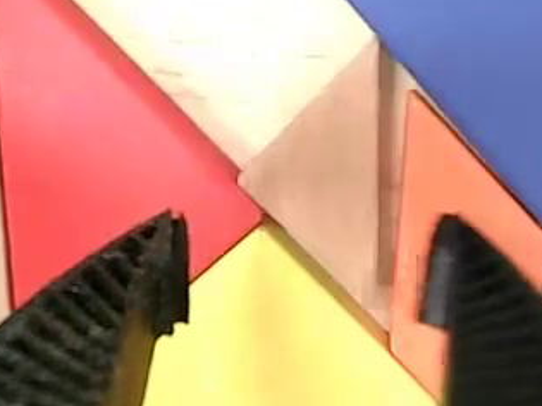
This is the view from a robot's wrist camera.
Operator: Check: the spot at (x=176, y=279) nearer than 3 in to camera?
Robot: No.
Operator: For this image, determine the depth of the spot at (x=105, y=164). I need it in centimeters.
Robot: Roughly 14.2 cm.
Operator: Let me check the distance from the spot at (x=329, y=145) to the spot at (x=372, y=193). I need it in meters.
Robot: Roughly 0.011 m.
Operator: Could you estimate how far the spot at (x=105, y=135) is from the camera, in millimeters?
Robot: Roughly 140 mm.
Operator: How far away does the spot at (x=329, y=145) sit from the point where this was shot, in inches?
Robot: Roughly 5.3 in.
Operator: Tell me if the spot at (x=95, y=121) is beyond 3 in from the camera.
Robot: Yes.
